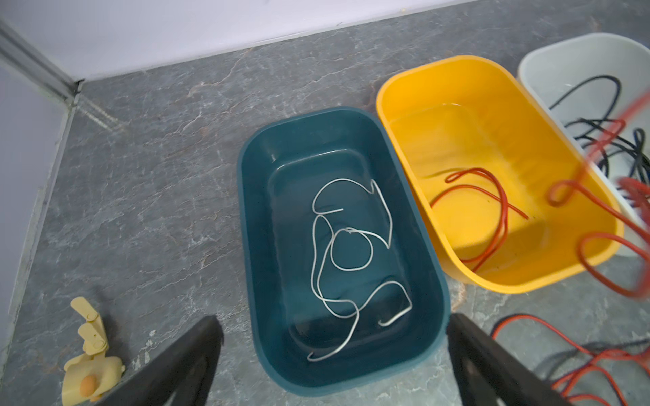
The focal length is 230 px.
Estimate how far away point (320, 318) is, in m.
0.24
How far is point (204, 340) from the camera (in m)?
0.08
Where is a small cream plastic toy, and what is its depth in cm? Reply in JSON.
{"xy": [93, 371], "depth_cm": 21.5}
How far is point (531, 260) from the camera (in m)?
0.24
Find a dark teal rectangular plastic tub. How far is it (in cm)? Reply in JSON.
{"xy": [319, 147], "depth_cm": 30.4}
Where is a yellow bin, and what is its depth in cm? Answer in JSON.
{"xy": [459, 116], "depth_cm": 32.3}
